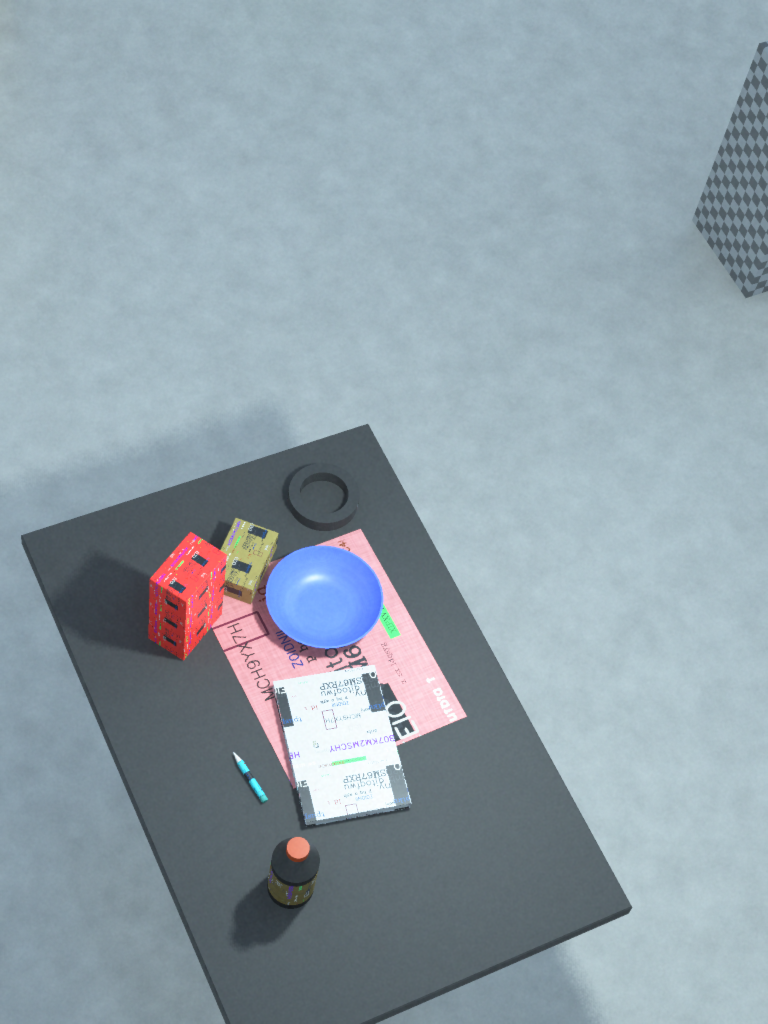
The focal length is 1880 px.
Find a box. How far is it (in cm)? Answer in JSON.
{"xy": [247, 558], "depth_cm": 281.3}
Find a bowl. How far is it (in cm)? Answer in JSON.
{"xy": [324, 596], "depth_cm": 284.1}
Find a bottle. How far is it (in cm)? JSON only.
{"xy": [293, 872], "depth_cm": 249.0}
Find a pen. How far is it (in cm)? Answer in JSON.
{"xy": [251, 779], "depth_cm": 266.3}
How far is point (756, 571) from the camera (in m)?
3.720
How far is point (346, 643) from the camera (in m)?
2.761
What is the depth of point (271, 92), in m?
4.262
